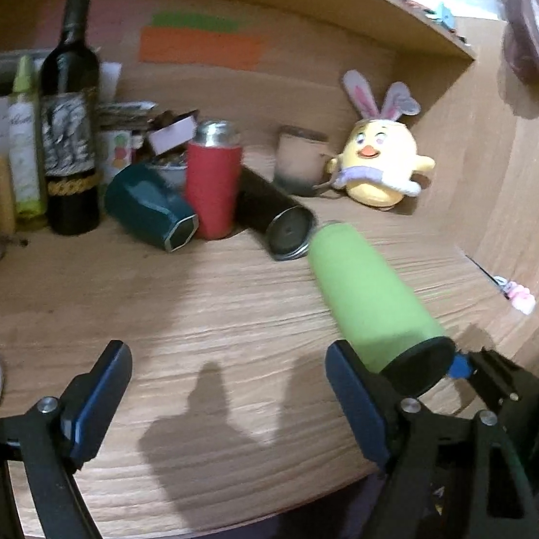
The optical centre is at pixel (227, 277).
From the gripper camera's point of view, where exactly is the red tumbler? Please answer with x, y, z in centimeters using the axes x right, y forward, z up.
(-1.5, 28.2, 11.2)
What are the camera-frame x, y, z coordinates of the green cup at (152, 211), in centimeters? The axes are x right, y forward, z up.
(-7.6, 28.5, 5.5)
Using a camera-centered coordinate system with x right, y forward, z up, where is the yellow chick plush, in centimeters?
(26.4, 45.6, 19.2)
